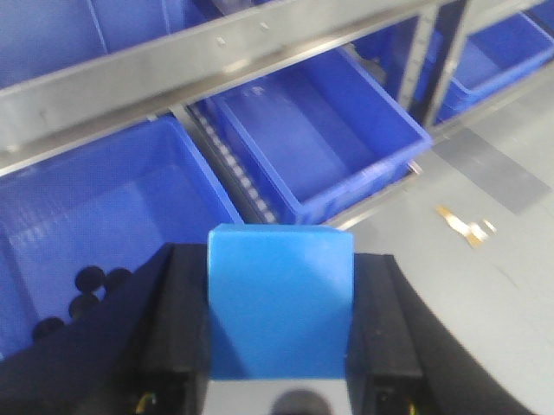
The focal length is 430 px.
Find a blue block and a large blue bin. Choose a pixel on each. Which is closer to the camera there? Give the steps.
Blue block: pixel (280, 284), depth ≈ 10.8 cm
Large blue bin: pixel (102, 203), depth ≈ 95.4 cm
Comparison: 10.8 < 95.4
Closer to the camera: blue block
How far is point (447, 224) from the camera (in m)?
1.364
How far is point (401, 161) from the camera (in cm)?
96.5
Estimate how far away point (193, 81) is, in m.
0.566
